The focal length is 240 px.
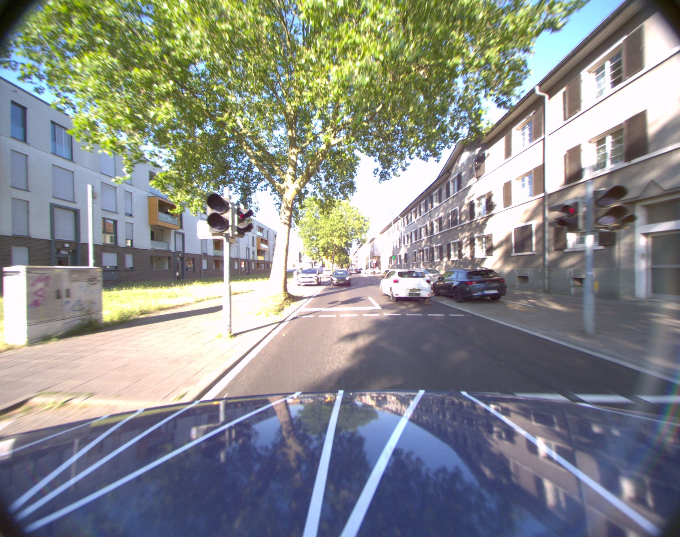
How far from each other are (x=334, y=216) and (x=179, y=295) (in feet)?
126

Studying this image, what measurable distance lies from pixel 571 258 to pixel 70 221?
3075 cm

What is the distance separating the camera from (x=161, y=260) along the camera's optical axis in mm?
27721

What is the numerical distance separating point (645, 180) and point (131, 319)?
1639 centimetres

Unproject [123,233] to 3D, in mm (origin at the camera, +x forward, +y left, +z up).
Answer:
(21562, 19663, 3415)

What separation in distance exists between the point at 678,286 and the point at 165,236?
37.1 m

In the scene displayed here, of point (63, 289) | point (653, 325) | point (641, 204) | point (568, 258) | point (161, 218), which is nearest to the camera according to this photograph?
point (63, 289)

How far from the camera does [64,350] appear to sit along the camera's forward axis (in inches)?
181

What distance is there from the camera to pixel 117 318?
22.0 ft

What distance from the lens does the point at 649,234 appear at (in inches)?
307

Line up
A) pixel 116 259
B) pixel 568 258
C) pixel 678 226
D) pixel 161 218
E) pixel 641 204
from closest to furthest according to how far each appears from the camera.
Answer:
pixel 678 226
pixel 641 204
pixel 568 258
pixel 116 259
pixel 161 218

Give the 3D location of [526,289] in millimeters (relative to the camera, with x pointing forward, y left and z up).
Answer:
(12622, -9813, -946)

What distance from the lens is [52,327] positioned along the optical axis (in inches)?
189

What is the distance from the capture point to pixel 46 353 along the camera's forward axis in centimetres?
444

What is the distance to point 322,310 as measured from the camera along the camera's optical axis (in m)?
9.40

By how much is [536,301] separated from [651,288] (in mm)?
3091

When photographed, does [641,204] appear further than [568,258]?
No

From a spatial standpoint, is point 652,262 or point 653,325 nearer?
point 653,325

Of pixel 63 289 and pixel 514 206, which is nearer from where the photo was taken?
pixel 63 289

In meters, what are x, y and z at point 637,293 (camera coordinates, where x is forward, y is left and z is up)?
(8.14, -10.09, -0.75)

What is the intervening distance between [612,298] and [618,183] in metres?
4.07

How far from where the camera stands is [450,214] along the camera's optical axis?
21.5 metres

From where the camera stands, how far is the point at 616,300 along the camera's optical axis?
8.52m
